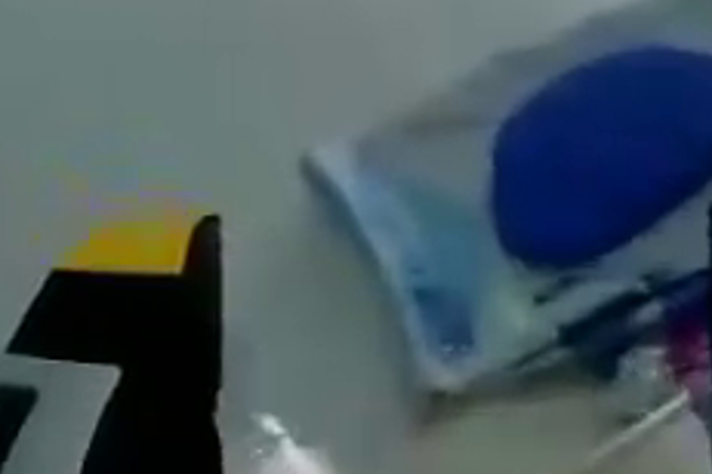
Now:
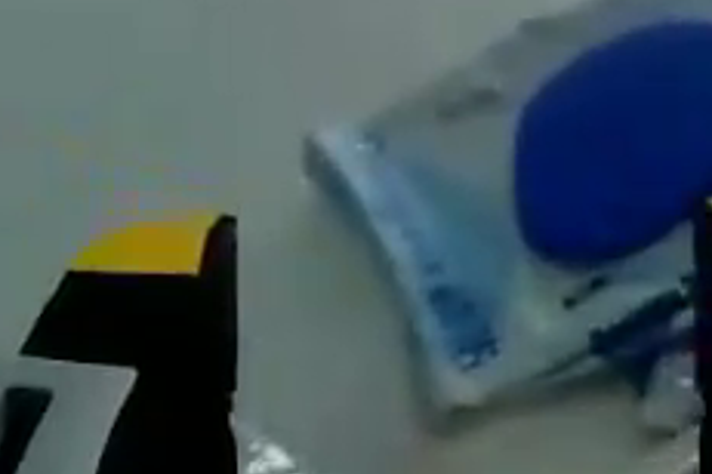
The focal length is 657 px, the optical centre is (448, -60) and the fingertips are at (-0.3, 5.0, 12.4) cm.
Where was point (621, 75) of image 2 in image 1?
[591, 97]
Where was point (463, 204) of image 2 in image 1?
[447, 214]
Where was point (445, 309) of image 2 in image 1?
[427, 307]
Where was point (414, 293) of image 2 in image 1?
[400, 293]
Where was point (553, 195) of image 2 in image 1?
[528, 205]
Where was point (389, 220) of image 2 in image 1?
[378, 228]
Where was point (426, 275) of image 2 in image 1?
[410, 276]
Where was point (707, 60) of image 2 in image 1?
[669, 82]
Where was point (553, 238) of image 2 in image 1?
[527, 243]
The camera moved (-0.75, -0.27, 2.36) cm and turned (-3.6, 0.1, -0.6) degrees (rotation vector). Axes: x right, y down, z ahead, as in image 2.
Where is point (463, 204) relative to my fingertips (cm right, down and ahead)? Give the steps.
Same point in image 1: (447, 214)
Lens distortion: large, but it mostly cancels out here
With the camera's turn undone = (447, 214) rotated by (3.6, -0.1, 0.6) degrees = (443, 167)
Parallax in y = 167 - 204 = -37 px
Pixels from centre = 167 - (-60) = 227 px
Depth = (focal length * move down - pixels from centre * move ahead) / parallax = (657 * (-0.27) - 227 * 2.36) / (-37) = (-177.39 - 535.72) / (-37) = -713.11 / (-37) = 19.3 cm
Right of the camera: about 0.5 cm
Down from the camera: about 8.2 cm
Offset = (right, down, depth) - fingertips = (0.5, 8.2, 19.3) - (-0.3, 5.0, 12.4) = (0.8, 3.2, 6.9) cm
Between the fingers? no
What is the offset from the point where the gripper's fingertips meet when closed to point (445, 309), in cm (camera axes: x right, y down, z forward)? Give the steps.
Same point in image 1: (427, 307)
Lens distortion: large, but it mostly cancels out here
With the camera's turn undone = (427, 307) rotated by (3.6, -0.1, 0.6) degrees = (423, 254)
Parallax in y = 254 - 309 = -55 px
Pixels from centre = 254 - (-60) = 314 px
Depth = (focal length * move down - pixels from centre * move ahead) / parallax = (657 * (-0.27) - 314 * 2.36) / (-55) = (-177.39 - 741.04) / (-55) = -918.43 / (-55) = 16.7 cm
Right of the camera: about -0.1 cm
Down from the camera: about 10.6 cm
Offset = (right, down, depth) - fingertips = (-0.1, 10.6, 16.7) - (-0.3, 5.0, 12.4) = (0.2, 5.6, 4.3) cm
Between the fingers? no
